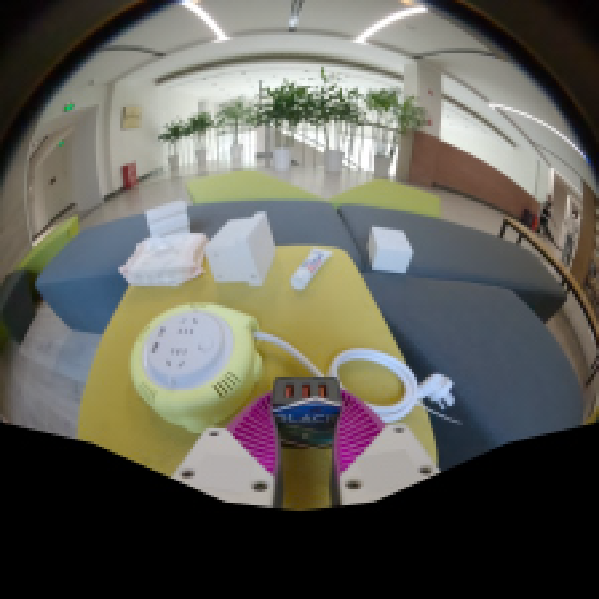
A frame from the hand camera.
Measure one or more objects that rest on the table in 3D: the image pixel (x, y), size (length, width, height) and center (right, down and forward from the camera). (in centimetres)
1. round yellow power strip: [196, 365], [13.2, 13.1, 4.9], [-10.5, 6.4, 21.3] cm

